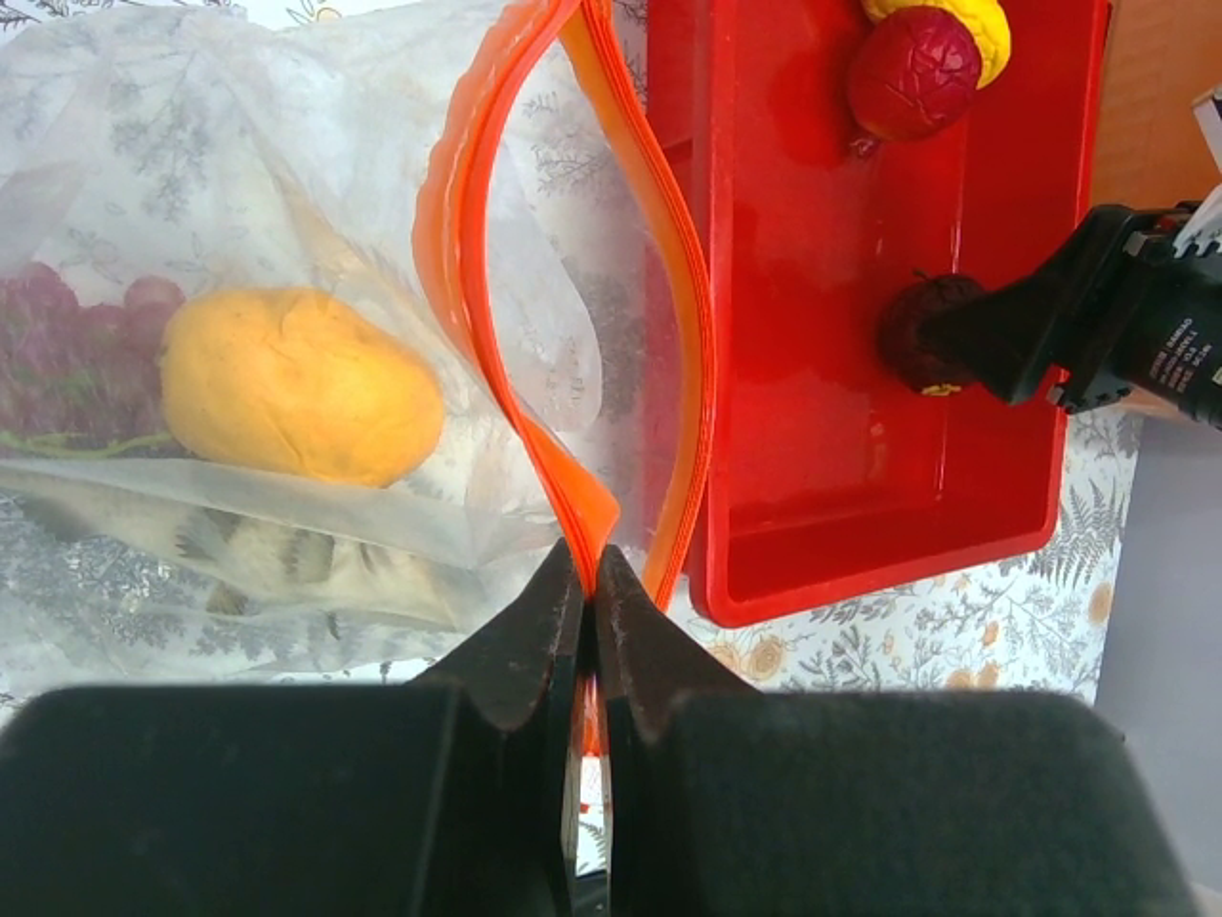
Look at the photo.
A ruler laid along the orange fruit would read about 8.6 cm.
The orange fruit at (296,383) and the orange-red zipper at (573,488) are 13.2 cm apart.
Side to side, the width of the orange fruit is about 5.9 cm.
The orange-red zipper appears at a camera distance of 12.8 cm.
